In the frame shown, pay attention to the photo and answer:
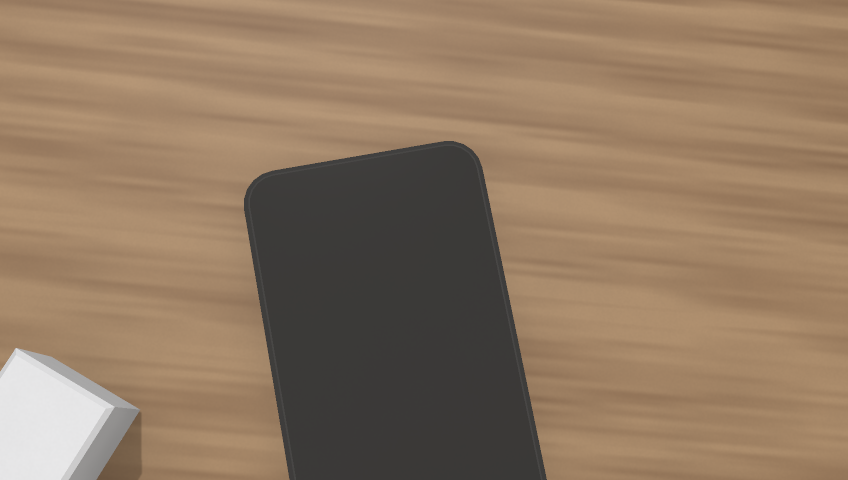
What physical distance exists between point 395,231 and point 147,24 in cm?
10.3

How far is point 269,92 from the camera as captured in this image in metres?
0.34

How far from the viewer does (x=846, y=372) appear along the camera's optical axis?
0.33m

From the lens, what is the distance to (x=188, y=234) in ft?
1.08

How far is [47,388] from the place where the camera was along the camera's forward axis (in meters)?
0.28

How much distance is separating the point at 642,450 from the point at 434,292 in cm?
7.9

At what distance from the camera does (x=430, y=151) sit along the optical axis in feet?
1.08

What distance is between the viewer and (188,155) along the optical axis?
13.11 inches

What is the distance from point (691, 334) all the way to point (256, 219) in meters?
0.14

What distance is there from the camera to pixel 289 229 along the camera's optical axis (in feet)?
1.06

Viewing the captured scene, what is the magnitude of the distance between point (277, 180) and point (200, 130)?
0.103 ft

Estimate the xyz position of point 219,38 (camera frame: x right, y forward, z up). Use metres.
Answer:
(-0.064, 0.340, 0.063)

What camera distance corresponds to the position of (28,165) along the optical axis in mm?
329

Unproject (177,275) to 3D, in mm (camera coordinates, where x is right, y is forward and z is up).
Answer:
(-74, 326, -11)

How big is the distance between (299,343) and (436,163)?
2.68 inches

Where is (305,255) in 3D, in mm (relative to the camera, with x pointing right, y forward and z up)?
(-35, 321, -5)

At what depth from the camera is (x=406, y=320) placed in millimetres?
320

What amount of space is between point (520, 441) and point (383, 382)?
0.143ft
